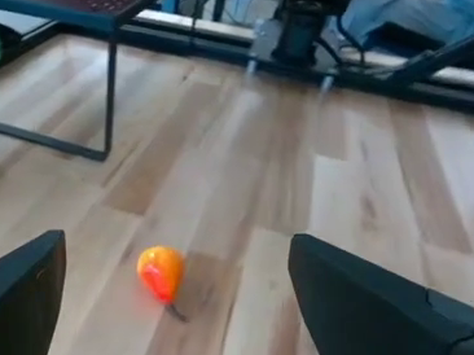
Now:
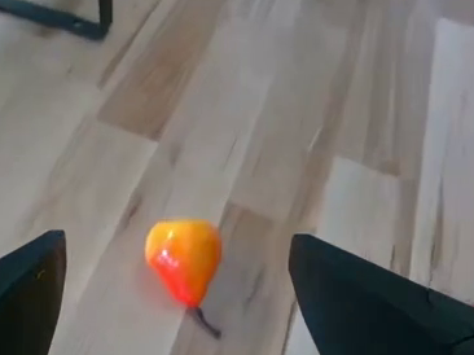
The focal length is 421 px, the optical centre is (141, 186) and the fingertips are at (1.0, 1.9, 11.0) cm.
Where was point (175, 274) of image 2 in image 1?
[157, 279]
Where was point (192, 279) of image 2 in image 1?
[169, 282]
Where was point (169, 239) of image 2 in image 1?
[153, 257]
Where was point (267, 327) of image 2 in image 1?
[215, 317]
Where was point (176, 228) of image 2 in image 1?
[157, 251]
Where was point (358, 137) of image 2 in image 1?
[269, 217]
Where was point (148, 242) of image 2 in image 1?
[139, 263]
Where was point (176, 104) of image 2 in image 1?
[154, 197]
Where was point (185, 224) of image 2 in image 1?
[163, 249]
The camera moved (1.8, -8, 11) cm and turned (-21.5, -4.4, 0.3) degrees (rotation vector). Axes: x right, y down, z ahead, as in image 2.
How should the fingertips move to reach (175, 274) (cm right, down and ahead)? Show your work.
In image 1: (157, 279)
Lens distortion: small
Corrected for the turn = (157, 279) rotated by (21.5, 4.4, -0.3) degrees = (190, 119)
Disparity in y = 119 - 274 = -155 px
Pixels from centre = 119 - 186 = -67 px
Depth = (focal length * move down - pixels from centre * move ahead) / disparity = (421 * (-8) - (-67) * 11) / (-155) = (-3368 - (-737)) / (-155) = -2631 / (-155) = 17.0 cm
Right of the camera = (x - centre x) * depth / focal length = (175 - 141) * 17.0 / 421 = 1.4 cm
Down from the camera = (y - centre y) * depth / focal length = (274 - 186) * 17.0 / 421 = 3.6 cm
Offset = (right, down, depth) - fingertips = (1.4, 3.6, 17.0) - (1.0, 1.9, 11.0) = (0.4, 1.7, 6.0) cm
Between the fingers? no
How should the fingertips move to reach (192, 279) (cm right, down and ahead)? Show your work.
In image 1: (169, 282)
Lens distortion: small
Corrected for the turn = (169, 282) rotated by (21.5, 4.4, -0.3) degrees = (202, 122)
Disparity in y = 122 - 279 = -157 px
Pixels from centre = 122 - 186 = -64 px
Depth = (focal length * move down - pixels from centre * move ahead) / disparity = (421 * (-8) - (-64) * 11) / (-157) = (-3368 - (-704)) / (-157) = -2664 / (-157) = 17.0 cm
Right of the camera = (x - centre x) * depth / focal length = (192 - 141) * 17.0 / 421 = 2.1 cm
Down from the camera = (y - centre y) * depth / focal length = (279 - 186) * 17.0 / 421 = 3.8 cm
Offset = (right, down, depth) - fingertips = (2.1, 3.8, 17.0) - (1.0, 1.9, 11.0) = (1.1, 1.9, 6.0) cm
Between the fingers? no
